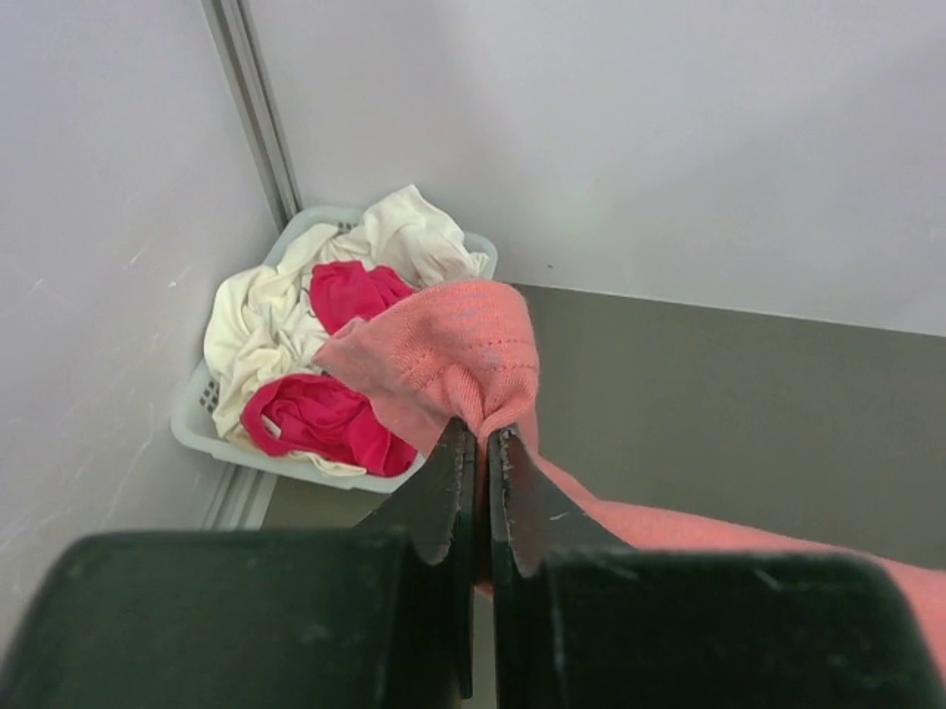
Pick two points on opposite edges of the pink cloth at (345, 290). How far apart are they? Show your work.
Physical size ≈ 9.3 cm
Edges: (312, 303), (395, 272)
Size in pixels = √((395 - 312)² + (303 - 272)²) = 89 px
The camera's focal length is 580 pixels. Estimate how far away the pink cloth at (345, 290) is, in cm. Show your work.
Depth = focal length · physical size / size in pixels = 580 · 9.3 / 89 = 60.6 cm
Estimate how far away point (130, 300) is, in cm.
48.6
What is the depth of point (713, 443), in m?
0.680
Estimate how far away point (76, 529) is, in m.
0.460
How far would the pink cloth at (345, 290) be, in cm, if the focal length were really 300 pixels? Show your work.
Depth = focal length · physical size / size in pixels = 300 · 9.3 / 89 = 31.3 cm
